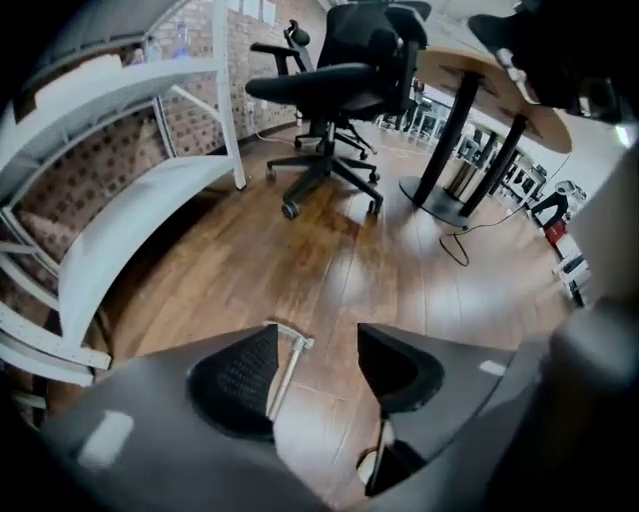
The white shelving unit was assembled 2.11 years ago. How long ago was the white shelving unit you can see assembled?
2.11 years ago
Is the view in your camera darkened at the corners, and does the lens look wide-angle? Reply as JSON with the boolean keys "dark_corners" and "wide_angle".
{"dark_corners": true, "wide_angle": true}
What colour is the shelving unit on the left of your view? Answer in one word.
White
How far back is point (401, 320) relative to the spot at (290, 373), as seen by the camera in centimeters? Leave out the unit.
12.2
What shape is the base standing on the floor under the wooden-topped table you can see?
A flat, round disc
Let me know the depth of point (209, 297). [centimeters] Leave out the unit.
36.5
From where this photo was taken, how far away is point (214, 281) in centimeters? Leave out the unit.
39.7
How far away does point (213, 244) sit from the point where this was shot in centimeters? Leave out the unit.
48.0
